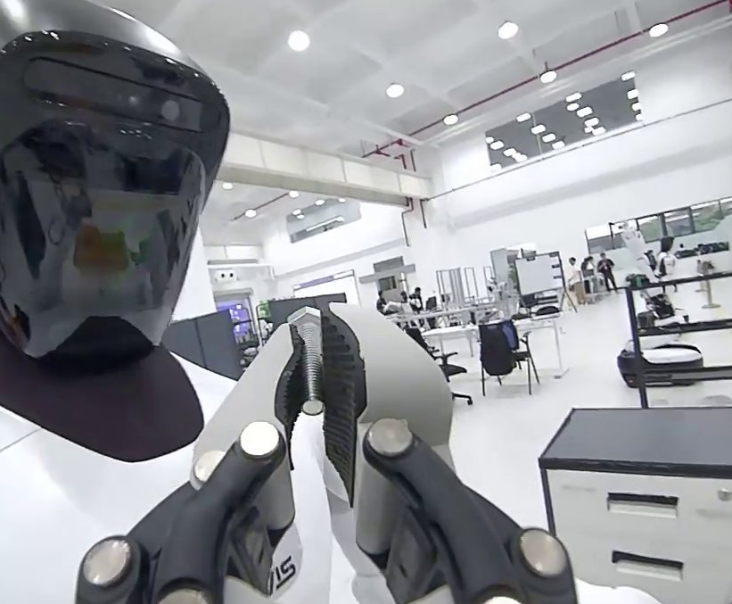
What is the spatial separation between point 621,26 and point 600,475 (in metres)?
6.515

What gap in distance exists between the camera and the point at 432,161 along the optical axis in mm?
7980

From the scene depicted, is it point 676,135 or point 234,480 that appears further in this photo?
point 676,135

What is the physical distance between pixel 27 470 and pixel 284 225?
23.007ft

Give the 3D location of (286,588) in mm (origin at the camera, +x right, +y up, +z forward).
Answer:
(-56, -191, 266)

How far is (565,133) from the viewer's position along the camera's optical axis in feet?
22.554

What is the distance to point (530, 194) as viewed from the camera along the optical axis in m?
7.103

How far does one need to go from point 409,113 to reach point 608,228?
3475 mm

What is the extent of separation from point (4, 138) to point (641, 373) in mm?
3389

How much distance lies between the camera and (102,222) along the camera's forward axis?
0.263 meters

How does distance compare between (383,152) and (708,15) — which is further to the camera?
(383,152)

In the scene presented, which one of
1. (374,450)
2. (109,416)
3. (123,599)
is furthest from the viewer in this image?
(109,416)

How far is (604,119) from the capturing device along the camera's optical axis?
258.52 inches

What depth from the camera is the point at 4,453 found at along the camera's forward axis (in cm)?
22.7

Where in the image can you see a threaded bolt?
(308, 366)

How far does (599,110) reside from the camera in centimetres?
659.6

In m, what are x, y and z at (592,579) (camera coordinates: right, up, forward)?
(0.464, -0.573, 0.837)

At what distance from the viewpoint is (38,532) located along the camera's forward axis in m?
0.207
